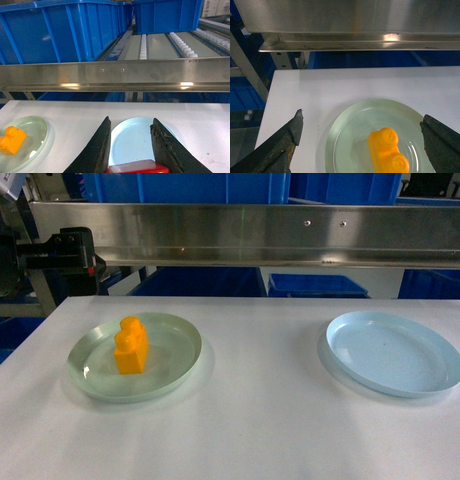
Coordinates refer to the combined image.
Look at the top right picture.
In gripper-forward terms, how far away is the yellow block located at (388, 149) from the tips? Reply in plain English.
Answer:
The along-axis distance from the fingertips to the yellow block located at (388, 149) works out to 3.9 cm.
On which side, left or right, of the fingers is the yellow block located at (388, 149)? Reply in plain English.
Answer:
Compared with the jaws, the yellow block located at (388, 149) is off to the right.
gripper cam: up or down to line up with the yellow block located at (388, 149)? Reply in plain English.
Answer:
For the jaws to point directly at the yellow block located at (388, 149), the camera frame direction is down.
